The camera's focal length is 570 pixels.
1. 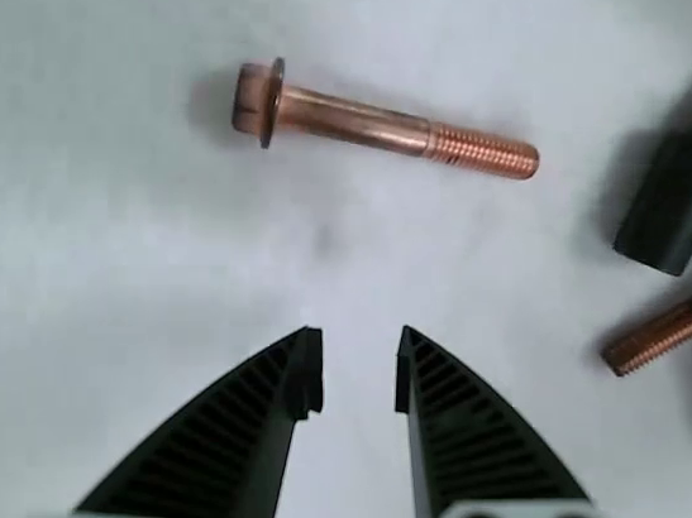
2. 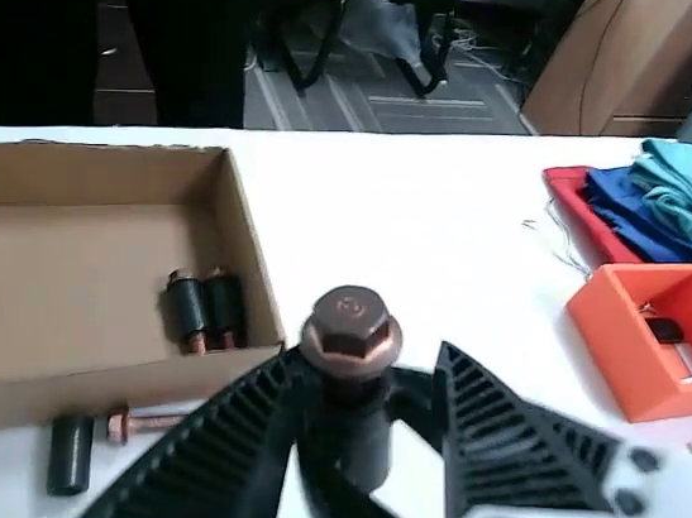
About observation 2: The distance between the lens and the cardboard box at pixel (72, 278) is 13.4 inches.
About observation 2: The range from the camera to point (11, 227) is 13.8 inches.
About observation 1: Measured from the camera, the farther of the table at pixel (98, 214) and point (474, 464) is the table at pixel (98, 214).
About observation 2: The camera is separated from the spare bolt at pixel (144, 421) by 11.4 inches.
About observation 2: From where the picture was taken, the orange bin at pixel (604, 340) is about 16.1 inches away.
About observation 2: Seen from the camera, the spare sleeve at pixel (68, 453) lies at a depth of 10.5 inches.
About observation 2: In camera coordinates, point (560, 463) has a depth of 3.9 inches.
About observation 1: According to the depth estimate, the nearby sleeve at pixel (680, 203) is 5.7 inches from the camera.
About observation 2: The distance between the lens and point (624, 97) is 63.1 inches.
